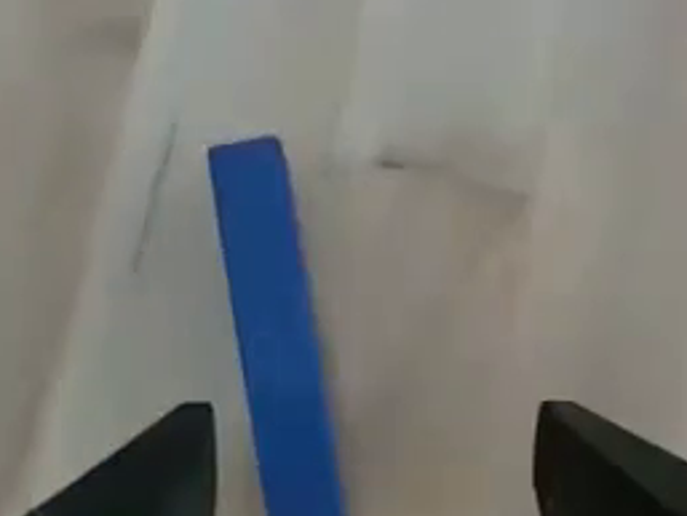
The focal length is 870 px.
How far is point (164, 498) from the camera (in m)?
0.08
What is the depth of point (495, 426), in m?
0.17
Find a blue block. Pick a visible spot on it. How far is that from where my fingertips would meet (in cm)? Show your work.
Where the fingertips would meet: pixel (397, 447), depth ≈ 10.9 cm
Blue block: pixel (279, 346), depth ≈ 15.6 cm
Ahead = object depth - fingertip depth = 15.6 - 10.9 = 4.7 cm
Right of the fingertips ≈ -1.6 cm
Down from the fingertips ≈ -1.0 cm
Straight-line distance = √(ahead² + right² + down²) = √(4.7² + (-1.6)² + (-1.0)²) = 5.1 cm
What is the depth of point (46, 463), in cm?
17.9
